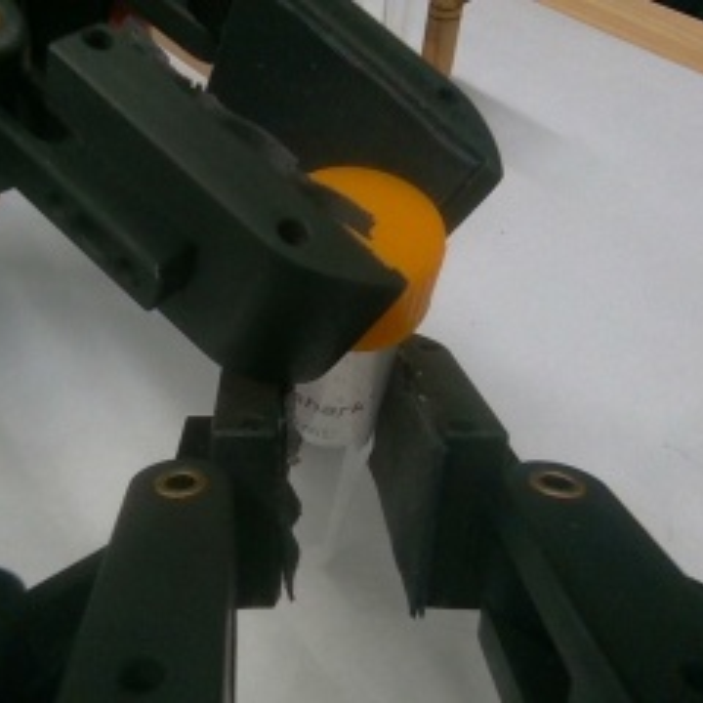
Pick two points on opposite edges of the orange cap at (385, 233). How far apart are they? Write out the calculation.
Real size ≈ 2.2 cm
Opposite edges: (369, 169), (411, 331)
Apparent size = √((411 - 369)² + (331 - 169)²) = 167 px
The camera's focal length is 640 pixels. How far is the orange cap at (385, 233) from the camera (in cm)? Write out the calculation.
Depth = focal length · real size / apparent size = 640 · 2.2 / 167 = 8.4 cm
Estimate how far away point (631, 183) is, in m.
0.296
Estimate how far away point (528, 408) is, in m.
0.226
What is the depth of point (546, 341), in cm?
24.4
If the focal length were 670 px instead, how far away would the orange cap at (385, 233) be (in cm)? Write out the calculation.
Depth = focal length · real size / apparent size = 670 · 2.2 / 167 = 8.8 cm
